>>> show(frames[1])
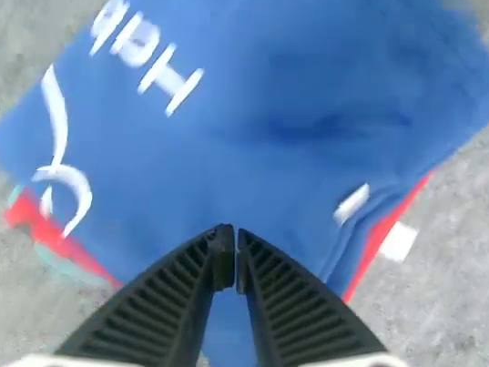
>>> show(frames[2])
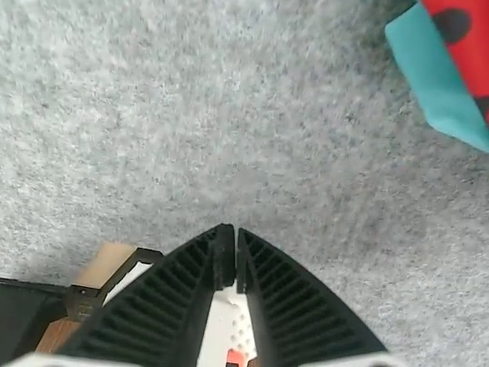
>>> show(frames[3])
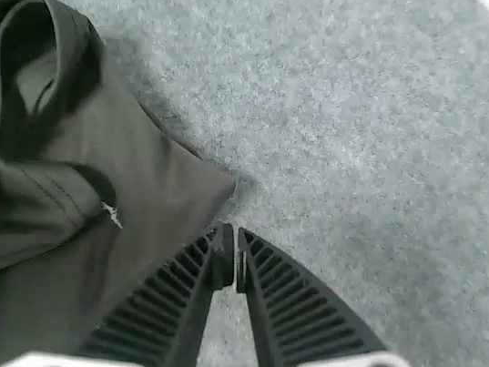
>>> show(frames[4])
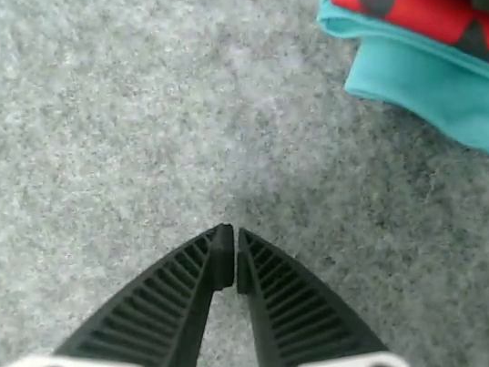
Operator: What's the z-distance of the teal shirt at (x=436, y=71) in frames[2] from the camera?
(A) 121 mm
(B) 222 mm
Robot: (A) 121 mm
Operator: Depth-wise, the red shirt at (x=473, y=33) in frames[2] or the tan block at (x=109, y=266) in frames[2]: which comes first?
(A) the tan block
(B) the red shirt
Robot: (B) the red shirt
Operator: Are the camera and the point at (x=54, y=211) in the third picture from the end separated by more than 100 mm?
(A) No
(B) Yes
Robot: (B) Yes
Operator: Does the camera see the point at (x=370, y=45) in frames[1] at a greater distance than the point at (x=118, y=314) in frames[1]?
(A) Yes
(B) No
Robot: (A) Yes
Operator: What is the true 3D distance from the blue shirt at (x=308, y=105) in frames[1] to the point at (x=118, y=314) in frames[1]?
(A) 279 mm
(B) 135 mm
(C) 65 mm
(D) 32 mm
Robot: (B) 135 mm
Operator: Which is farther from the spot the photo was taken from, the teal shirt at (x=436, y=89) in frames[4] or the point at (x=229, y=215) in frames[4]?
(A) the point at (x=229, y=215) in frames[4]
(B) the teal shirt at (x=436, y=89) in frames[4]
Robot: (A) the point at (x=229, y=215) in frames[4]
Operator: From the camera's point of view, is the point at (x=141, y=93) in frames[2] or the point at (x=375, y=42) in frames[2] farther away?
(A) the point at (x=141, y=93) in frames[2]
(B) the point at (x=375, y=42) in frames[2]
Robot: (A) the point at (x=141, y=93) in frames[2]
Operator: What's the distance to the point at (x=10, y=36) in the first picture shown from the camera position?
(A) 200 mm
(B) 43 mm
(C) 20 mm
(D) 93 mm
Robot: (A) 200 mm
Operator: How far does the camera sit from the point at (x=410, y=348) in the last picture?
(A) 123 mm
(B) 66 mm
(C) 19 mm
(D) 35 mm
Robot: (A) 123 mm
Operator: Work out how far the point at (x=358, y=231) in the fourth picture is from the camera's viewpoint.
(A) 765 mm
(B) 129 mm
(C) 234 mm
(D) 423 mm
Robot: (B) 129 mm
